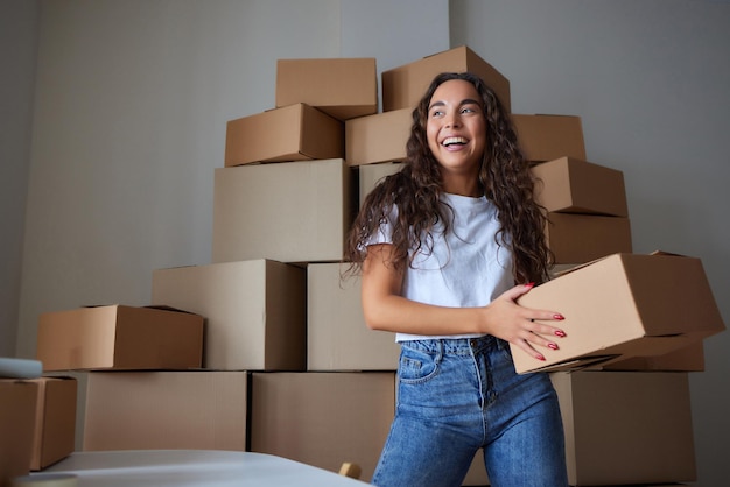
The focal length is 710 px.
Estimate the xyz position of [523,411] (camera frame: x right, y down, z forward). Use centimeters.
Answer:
(24, 25, 107)

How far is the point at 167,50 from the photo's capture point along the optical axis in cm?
260

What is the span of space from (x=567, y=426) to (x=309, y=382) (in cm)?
64

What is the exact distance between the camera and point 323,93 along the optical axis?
2.09m

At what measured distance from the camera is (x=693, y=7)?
9.48 ft

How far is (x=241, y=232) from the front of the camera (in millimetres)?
2004

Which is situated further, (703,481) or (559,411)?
(703,481)

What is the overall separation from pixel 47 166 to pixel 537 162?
165 cm

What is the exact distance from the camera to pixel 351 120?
83.9 inches

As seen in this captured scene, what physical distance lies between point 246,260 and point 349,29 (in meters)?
1.00

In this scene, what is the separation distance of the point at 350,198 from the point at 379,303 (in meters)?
0.92

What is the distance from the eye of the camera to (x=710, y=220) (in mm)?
2703

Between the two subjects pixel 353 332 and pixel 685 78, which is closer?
pixel 353 332

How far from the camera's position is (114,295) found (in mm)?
2412

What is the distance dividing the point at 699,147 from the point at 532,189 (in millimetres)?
1774

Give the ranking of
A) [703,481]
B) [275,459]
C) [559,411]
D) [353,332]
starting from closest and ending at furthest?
[275,459]
[559,411]
[353,332]
[703,481]

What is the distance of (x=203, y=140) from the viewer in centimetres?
255

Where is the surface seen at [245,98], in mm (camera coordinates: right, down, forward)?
(-433, -526, 2586)

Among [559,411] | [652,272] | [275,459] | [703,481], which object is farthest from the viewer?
[703,481]

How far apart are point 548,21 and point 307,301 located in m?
1.59

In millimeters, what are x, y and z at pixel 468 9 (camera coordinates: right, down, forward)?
(394, -892, 2723)

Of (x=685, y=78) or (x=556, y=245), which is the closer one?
(x=556, y=245)

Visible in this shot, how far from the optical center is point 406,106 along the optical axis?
2109 mm
